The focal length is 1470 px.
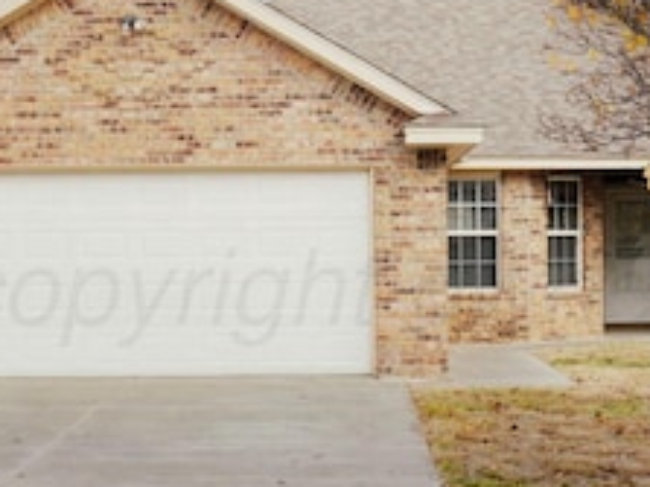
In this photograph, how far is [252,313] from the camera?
1691 cm

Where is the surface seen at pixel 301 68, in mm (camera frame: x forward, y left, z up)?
(16713, 261, 1971)

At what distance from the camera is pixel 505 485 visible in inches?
398

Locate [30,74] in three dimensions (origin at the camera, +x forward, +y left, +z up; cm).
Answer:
(1671, 331, 190)

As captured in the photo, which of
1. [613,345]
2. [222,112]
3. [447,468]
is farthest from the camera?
[613,345]

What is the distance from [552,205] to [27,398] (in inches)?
413

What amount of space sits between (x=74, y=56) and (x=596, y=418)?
721 centimetres

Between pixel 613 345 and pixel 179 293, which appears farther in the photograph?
pixel 613 345

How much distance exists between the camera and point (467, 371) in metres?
17.8

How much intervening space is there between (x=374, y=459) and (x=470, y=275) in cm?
1141

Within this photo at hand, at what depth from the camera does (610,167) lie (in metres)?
22.3

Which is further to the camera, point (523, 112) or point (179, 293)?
point (523, 112)

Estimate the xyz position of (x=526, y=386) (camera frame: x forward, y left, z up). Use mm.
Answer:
(16271, -2236, -1588)

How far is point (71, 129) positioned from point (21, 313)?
2184 mm

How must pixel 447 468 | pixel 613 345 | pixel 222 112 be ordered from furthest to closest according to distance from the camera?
pixel 613 345 > pixel 222 112 > pixel 447 468

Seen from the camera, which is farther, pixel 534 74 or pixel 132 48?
pixel 534 74

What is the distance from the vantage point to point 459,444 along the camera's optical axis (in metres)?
12.1

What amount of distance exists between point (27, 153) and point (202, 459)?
6374 mm

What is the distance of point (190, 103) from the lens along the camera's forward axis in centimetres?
1666

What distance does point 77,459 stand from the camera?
11515 millimetres

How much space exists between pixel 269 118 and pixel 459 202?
6.52m

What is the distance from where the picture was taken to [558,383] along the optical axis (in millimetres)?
16575

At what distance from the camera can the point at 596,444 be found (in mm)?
11992
